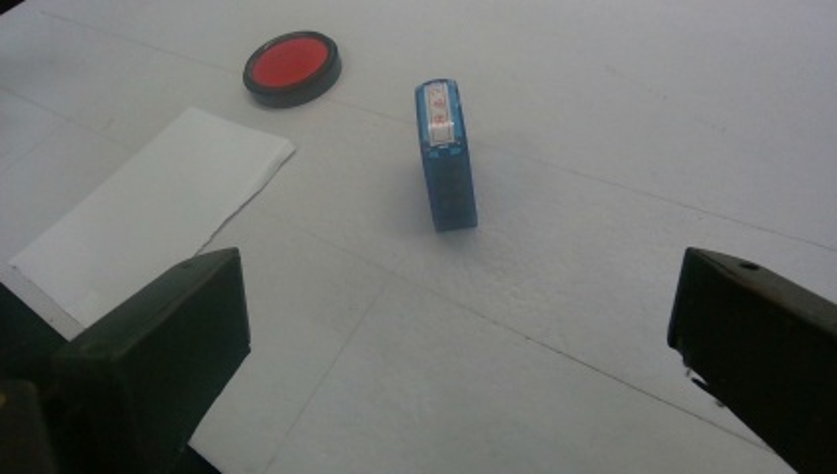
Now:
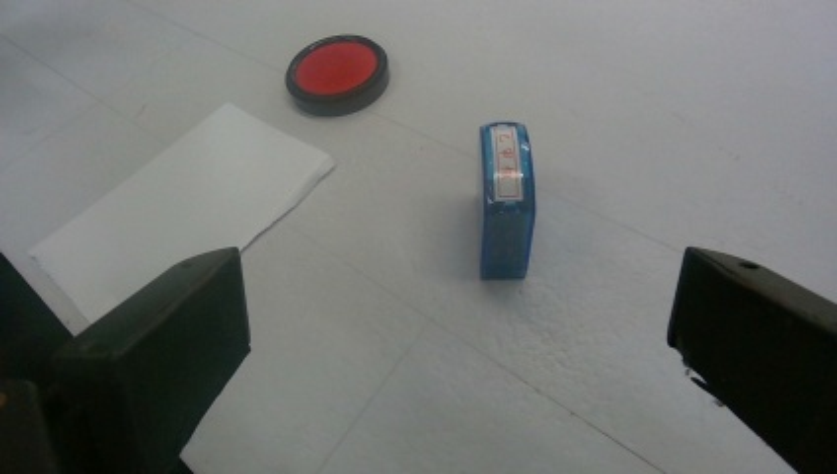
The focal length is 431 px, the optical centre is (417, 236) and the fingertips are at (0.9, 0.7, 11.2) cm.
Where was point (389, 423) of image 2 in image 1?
[359, 368]
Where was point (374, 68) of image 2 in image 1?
[325, 57]
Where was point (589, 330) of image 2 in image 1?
[539, 264]
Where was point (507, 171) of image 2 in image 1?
[440, 120]
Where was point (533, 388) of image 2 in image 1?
[491, 320]
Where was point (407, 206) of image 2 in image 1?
[364, 177]
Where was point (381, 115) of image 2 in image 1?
[336, 100]
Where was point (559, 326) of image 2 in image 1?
[511, 264]
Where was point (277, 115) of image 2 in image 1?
[238, 112]
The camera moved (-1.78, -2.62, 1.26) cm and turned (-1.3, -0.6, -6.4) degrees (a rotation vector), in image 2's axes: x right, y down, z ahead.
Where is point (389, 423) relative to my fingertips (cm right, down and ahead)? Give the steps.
In image 1: (359, 368)
Lens distortion: small
With the camera's turn undone = (359, 368) rotated by (1.3, 0.6, 6.4) degrees = (350, 350)
Parallax in y = 350 - 423 = -73 px
Pixels from centre = 350 - 236 = 114 px
Depth = (focal length · move down - pixels from centre · move ahead) / parallax = (431 · (-2.62) - 114 · 1.26) / (-73) = (-1129.22 - 143.64) / (-73) = -1272.86 / (-73) = 17.4 cm
Right of the camera = (x - centre x) · depth / focal length = (389 - 417) · 17.4 / 431 = -1.1 cm
Down from the camera = (y - centre y) · depth / focal length = (423 - 236) · 17.4 / 431 = 7.5 cm
Offset = (right, down, depth) - fingertips = (-1.1, 7.5, 17.4) - (0.9, 0.7, 11.2) = (-2.0, 6.8, 6.2) cm
If I closed now, would that point be between the fingertips? no
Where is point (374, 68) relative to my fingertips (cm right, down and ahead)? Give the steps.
In image 1: (325, 57)
Lens distortion: small
With the camera's turn undone = (325, 57) rotated by (1.3, 0.6, 6.4) degrees = (350, 37)
Parallax in y = 37 - 68 = -31 px
Pixels from centre = 37 - 236 = -199 px
Depth = (focal length · move down - pixels from centre · move ahead) / parallax = (431 · (-2.62) - (-199) · 1.26) / (-31) = (-1129.22 - (-250.74)) / (-31) = -878.48 / (-31) = 28.3 cm
Right of the camera = (x - centre x) · depth / focal length = (374 - 417) · 28.3 / 431 = -2.8 cm
Down from the camera = (y - centre y) · depth / focal length = (68 - 236) · 28.3 / 431 = -11.0 cm
Offset = (right, down, depth) - fingertips = (-2.8, -11.0, 28.3) - (0.9, 0.7, 11.2) = (-3.7, -11.7, 17.1) cm
If I closed now, would that point be between the fingertips? no
